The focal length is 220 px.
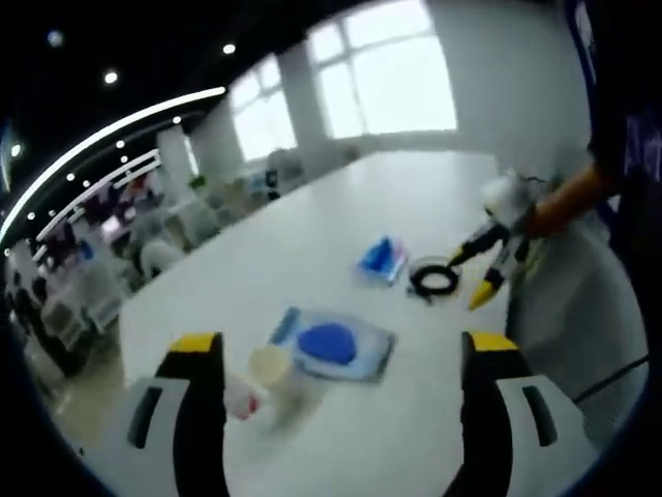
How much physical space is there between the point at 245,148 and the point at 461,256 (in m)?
4.454

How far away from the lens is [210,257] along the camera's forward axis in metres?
0.803

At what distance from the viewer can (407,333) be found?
1.151 feet

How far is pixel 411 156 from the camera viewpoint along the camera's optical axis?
1.638 metres

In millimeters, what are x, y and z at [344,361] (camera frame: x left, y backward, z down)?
(-9, -320, 192)

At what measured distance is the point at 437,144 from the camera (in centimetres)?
201.5

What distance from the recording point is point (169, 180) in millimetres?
3787

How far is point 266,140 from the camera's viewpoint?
3.403 m

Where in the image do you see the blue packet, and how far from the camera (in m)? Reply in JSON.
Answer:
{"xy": [383, 259], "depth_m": 0.523}

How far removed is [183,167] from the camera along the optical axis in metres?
3.940

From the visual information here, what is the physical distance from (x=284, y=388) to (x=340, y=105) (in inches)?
113.61

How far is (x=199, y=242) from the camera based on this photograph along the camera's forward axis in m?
2.546

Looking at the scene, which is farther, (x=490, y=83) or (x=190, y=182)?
(x=190, y=182)

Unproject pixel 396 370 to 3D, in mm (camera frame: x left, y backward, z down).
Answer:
(-90, -294, 199)

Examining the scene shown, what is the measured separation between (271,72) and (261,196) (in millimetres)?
2055

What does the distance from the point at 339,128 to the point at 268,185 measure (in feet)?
3.864

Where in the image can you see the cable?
(434, 279)

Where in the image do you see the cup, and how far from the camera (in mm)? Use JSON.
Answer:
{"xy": [271, 368], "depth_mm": 261}

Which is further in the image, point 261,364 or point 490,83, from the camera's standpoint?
point 490,83

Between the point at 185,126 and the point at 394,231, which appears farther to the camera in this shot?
the point at 185,126
